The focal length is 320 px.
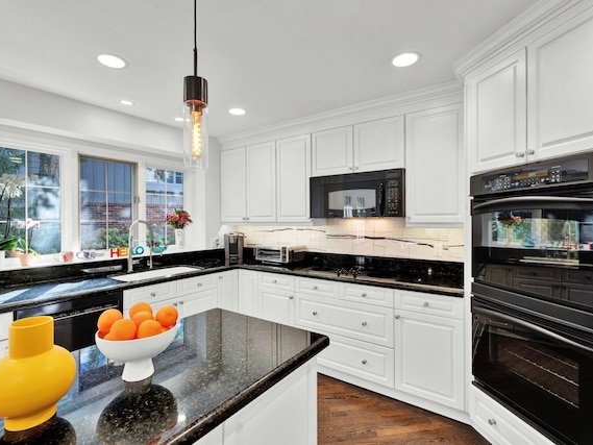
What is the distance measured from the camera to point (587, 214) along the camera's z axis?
55.0 inches

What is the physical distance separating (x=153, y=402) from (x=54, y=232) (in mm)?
2664

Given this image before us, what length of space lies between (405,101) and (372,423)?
95.0 inches

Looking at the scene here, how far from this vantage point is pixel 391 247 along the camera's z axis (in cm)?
303

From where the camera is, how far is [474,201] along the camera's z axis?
2.01 m

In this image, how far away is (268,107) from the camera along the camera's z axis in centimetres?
290

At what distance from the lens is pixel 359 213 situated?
9.32 feet

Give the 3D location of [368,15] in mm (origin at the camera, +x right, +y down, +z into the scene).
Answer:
(356, -1031, 1611)

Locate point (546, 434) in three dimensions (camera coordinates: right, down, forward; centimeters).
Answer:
(121, 102, 158)

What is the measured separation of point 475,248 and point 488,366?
2.28 ft

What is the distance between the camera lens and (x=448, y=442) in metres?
2.05

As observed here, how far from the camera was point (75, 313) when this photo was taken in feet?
7.20

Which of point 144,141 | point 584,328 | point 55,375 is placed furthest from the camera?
point 144,141

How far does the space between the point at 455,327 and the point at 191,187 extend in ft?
10.5

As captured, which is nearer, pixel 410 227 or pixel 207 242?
pixel 410 227

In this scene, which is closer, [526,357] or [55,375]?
[55,375]

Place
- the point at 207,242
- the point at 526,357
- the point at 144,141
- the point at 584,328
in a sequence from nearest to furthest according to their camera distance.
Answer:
the point at 584,328, the point at 526,357, the point at 144,141, the point at 207,242

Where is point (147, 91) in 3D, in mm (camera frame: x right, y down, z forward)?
(-1142, -1006, 2456)

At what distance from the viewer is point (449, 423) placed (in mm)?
2237

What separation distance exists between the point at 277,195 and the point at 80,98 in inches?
75.2

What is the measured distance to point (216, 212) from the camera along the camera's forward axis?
396 cm

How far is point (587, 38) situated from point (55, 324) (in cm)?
324

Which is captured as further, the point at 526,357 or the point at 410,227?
the point at 410,227
